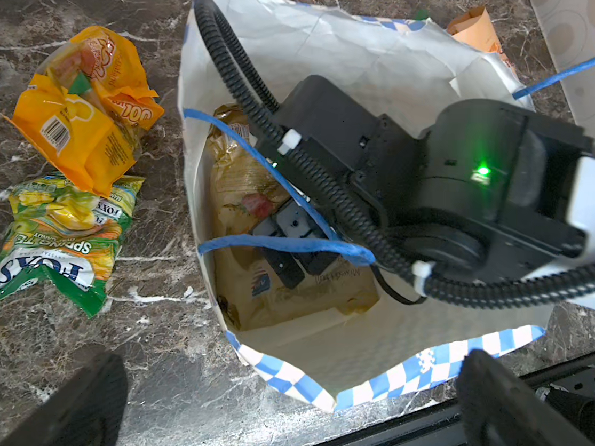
Query: whats the distance to the paper bag located at column 335, row 33 from the gripper fingers
Answer in meters.
Result: 0.239 m
